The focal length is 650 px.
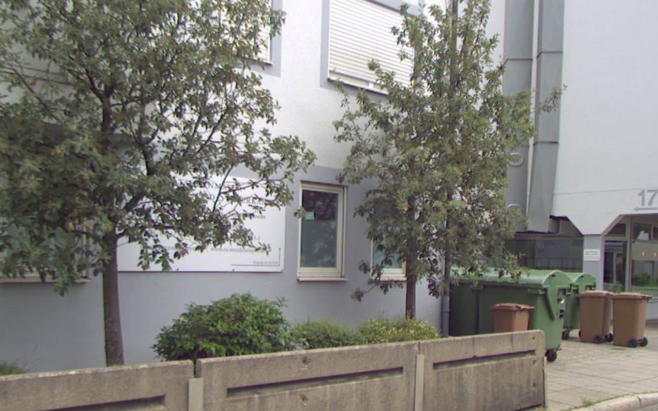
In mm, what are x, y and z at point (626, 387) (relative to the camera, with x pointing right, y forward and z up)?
(3676, 7949, -2159)

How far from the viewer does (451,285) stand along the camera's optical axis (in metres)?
10.4

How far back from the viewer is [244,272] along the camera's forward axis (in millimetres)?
8588

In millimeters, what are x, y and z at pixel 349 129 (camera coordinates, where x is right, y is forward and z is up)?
(304, 9827, 1079)

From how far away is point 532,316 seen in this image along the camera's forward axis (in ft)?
32.6

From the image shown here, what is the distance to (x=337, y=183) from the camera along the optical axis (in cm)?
986

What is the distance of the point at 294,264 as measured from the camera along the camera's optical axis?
30.1ft

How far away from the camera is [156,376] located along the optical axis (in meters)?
7.38

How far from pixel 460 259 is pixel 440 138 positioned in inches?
66.4

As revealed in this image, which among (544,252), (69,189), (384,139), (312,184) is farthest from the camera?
(544,252)

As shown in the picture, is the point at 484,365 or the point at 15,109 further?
the point at 484,365

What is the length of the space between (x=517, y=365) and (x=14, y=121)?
17.1ft

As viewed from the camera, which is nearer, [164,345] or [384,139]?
[164,345]

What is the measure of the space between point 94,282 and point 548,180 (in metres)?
15.2

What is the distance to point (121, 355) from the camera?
7.37 meters

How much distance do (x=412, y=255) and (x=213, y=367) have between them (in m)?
3.69

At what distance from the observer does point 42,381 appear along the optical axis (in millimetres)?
6763

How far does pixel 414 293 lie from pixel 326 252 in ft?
6.66

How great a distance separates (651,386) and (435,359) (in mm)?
4421

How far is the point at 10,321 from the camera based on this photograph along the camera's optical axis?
6589mm

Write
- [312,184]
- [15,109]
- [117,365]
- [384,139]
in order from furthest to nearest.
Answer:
[312,184], [384,139], [117,365], [15,109]

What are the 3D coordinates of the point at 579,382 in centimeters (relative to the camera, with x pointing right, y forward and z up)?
(310, 795, -211)

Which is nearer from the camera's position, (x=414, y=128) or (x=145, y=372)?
(x=145, y=372)
